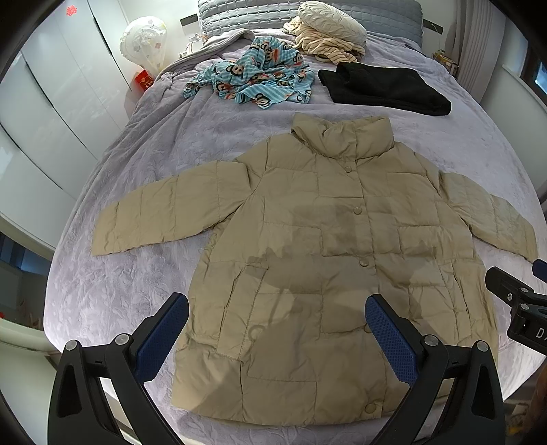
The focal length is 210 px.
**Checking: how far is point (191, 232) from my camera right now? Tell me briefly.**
I'd say 0.348 m.

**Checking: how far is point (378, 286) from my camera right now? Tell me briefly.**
I'd say 0.270 m.

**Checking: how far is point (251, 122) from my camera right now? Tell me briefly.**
I'd say 0.488 m.

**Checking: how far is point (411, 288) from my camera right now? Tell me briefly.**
I'd say 0.260 m.

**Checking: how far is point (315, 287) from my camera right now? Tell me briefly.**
I'd say 0.278 m.

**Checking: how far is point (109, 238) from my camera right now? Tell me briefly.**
I'd say 0.377 m.

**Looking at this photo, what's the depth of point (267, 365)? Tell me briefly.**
Around 0.233 m.

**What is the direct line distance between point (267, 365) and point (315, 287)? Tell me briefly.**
approx 0.124 m

